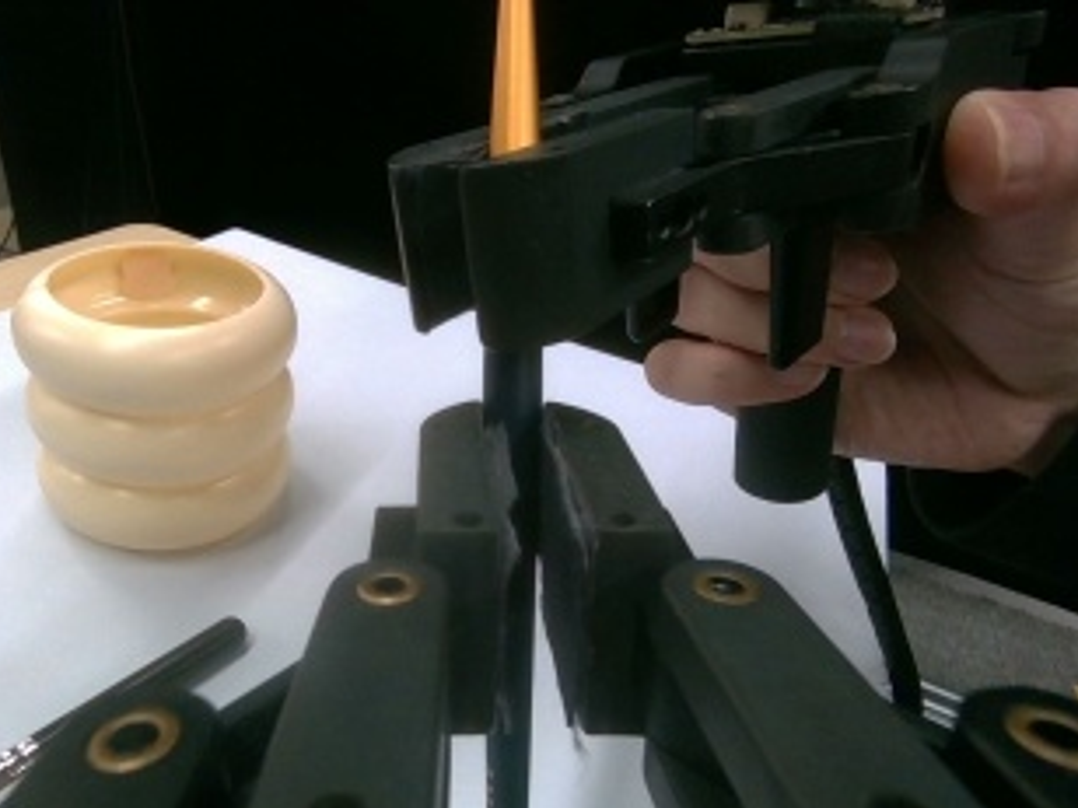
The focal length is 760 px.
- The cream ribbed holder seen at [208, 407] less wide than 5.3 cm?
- no
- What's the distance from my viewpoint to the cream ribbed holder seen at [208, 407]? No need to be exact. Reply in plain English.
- The depth of the cream ribbed holder seen at [208, 407] is 27 cm.
